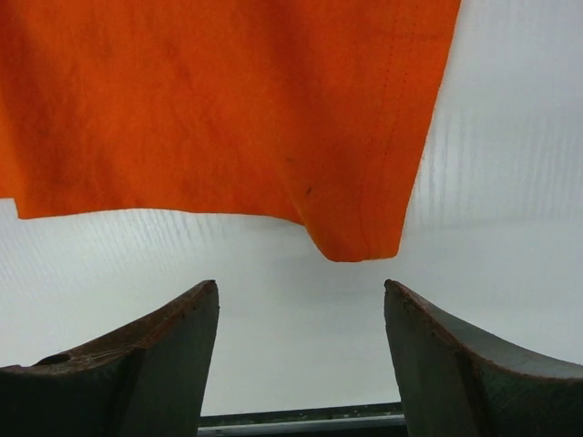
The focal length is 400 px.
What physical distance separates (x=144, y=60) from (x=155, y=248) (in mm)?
82

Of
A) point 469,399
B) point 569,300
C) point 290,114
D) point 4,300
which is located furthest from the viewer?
point 4,300

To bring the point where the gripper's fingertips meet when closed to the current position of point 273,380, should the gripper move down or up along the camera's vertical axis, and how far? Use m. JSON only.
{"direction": "down", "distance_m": 0.061}

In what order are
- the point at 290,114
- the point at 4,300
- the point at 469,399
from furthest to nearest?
the point at 4,300
the point at 290,114
the point at 469,399

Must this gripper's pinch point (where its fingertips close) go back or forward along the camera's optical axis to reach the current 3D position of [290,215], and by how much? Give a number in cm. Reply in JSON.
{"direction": "forward", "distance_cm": 2.3}

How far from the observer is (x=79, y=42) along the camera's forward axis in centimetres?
14.4

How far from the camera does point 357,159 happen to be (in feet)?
0.52

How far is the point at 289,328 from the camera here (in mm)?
200

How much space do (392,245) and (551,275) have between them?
7.7cm

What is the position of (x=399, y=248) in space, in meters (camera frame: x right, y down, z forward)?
(0.048, 0.013, 0.175)

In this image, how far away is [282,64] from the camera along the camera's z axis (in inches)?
5.66

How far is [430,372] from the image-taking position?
94 mm

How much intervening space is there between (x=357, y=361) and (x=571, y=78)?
159mm

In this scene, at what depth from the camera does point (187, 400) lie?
0.352ft

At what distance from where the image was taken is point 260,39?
0.14m

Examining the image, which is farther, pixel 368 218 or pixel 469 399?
pixel 368 218

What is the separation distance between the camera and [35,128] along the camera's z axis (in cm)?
16.0

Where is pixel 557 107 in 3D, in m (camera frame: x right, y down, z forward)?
(0.100, -0.042, 0.145)

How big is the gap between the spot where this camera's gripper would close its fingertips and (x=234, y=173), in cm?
5.6

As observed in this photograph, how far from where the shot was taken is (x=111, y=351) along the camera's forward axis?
0.08 meters

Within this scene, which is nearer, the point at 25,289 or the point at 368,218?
the point at 368,218

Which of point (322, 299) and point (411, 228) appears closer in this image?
point (411, 228)

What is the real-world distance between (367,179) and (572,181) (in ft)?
0.28

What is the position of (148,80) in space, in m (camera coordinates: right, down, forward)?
(-0.052, -0.051, 0.147)

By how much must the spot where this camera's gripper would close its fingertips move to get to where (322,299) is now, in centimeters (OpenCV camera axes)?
(1.1, 1.1, 4.3)

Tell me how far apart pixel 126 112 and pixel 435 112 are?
118 mm

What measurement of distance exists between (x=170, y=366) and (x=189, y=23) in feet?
0.37
